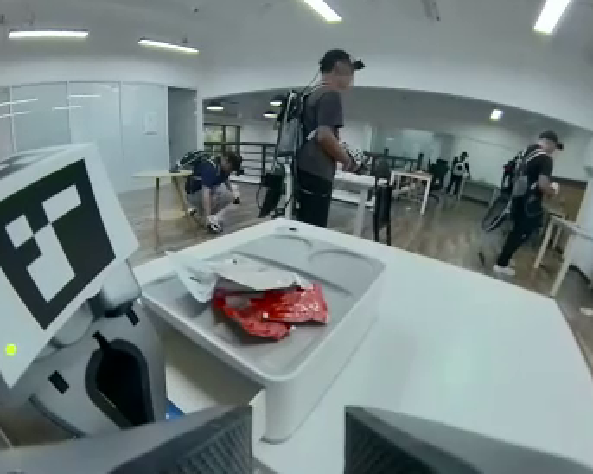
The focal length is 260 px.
Which is nearer in depth, point column 441, row 227 or point column 336, row 391?
Point column 336, row 391
Which is nearer in depth, point column 146, row 121 or point column 403, row 409?
Point column 403, row 409
Which is nearer in depth, point column 229, row 59 or point column 130, row 70?
Point column 130, row 70
Compute the depth of point column 341, row 215 in camera coordinates.
3.82 m
How distant is point column 130, row 70 from point column 441, row 227?
6.08 m
